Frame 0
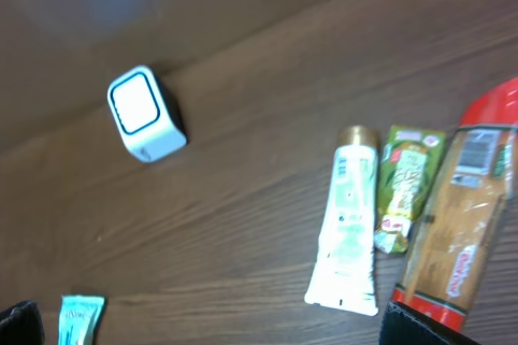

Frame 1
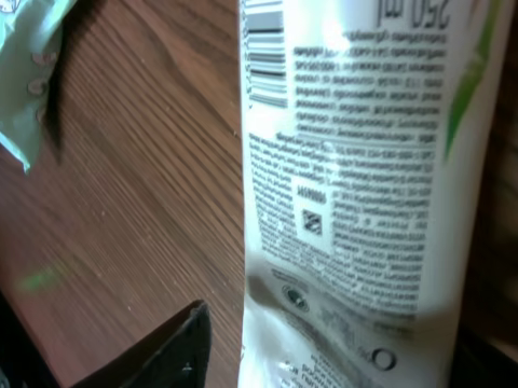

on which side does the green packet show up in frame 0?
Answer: right
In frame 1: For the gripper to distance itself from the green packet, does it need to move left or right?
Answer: right
